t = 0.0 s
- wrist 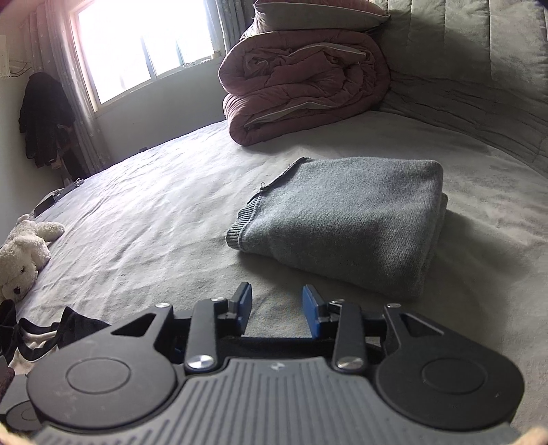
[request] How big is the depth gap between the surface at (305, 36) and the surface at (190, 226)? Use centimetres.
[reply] ~21.4 cm
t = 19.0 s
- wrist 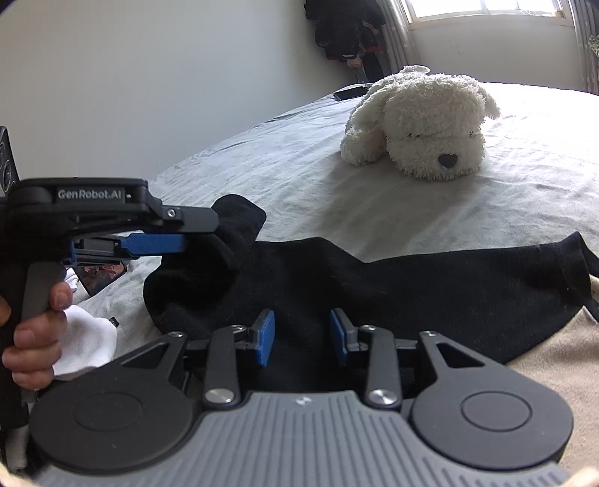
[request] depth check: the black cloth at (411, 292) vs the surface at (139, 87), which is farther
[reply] the surface at (139, 87)
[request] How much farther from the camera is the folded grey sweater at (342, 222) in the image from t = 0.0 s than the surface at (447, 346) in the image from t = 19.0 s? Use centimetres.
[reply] 11.5 cm
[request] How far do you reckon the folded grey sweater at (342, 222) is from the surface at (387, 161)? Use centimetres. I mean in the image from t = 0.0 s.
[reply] ~9.7 cm
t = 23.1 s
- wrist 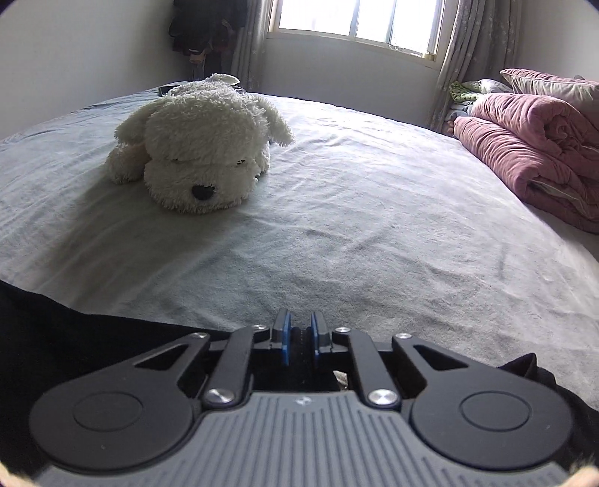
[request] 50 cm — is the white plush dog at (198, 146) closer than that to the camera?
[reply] yes
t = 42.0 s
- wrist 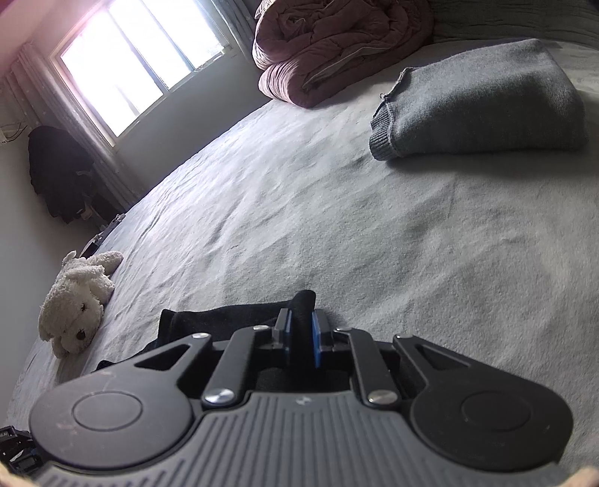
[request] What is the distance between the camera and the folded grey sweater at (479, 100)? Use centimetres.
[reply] ~15.2 cm
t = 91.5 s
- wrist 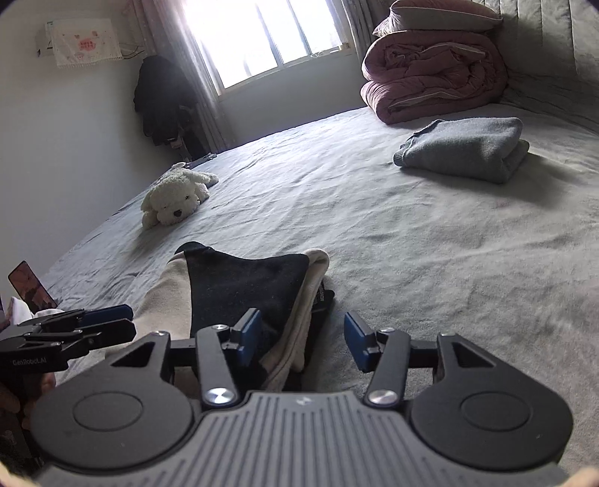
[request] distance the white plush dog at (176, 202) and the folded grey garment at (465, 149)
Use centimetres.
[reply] ~61.8 cm
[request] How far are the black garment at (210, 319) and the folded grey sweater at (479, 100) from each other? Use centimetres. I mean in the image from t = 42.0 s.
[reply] ~26.4 cm
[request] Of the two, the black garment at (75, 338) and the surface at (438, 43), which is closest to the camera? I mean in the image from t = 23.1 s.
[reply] the black garment at (75, 338)
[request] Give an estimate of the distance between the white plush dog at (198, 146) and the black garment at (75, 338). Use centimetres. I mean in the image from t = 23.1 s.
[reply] ~17.7 cm
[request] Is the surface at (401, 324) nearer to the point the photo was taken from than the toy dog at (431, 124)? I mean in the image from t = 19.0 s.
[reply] yes
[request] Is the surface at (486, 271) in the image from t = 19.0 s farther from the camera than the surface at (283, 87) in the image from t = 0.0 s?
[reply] no
